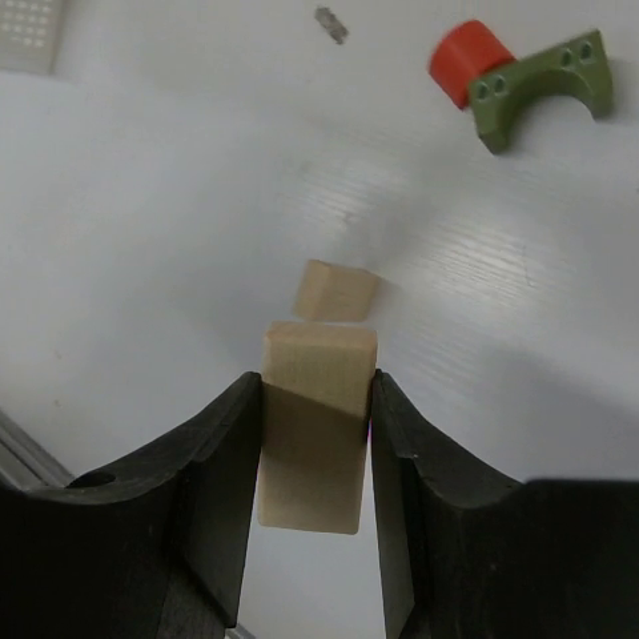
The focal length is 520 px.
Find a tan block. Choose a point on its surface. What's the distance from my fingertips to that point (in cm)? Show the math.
Where the fingertips would meet: pixel (316, 383), depth ~ 14.9 cm
Tan block: pixel (317, 365), depth ~ 13.4 cm
Ahead = object depth - fingertip depth = 13.4 - 14.9 = -1.5 cm
Right of the fingertips ~ 0.1 cm
Down from the fingertips ~ -0.6 cm
Straight-line distance = sqrt(ahead**2 + right**2 + down**2) = sqrt((-1.5)**2 + 0.1**2 + (-0.6)**2) = 1.6 cm
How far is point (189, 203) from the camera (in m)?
0.374
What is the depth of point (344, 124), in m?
0.317
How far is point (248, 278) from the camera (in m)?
0.349
